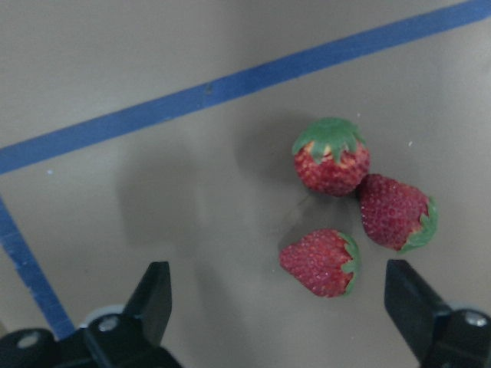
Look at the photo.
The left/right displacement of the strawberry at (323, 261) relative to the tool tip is 2.0 cm right.
